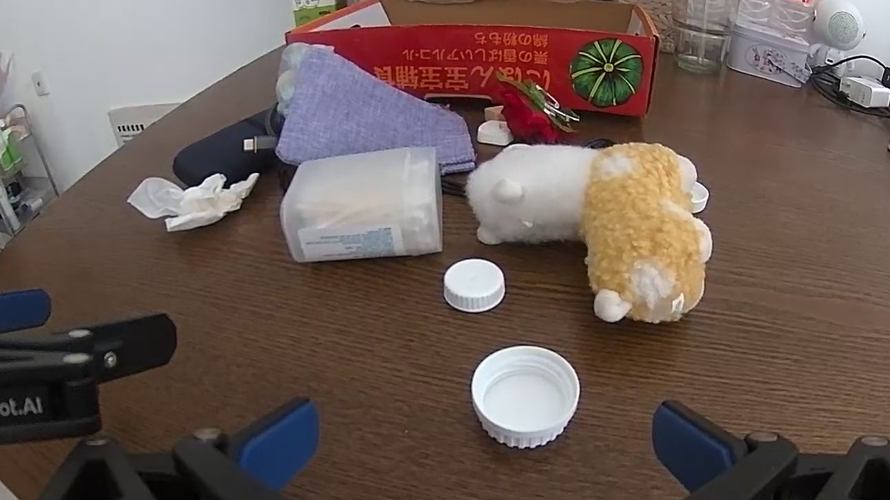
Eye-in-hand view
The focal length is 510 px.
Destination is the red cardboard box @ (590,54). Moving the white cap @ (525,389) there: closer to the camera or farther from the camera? farther
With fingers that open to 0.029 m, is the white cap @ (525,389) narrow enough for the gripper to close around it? no
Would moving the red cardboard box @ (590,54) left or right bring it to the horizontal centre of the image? left
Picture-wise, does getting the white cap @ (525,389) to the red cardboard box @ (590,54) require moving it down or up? up
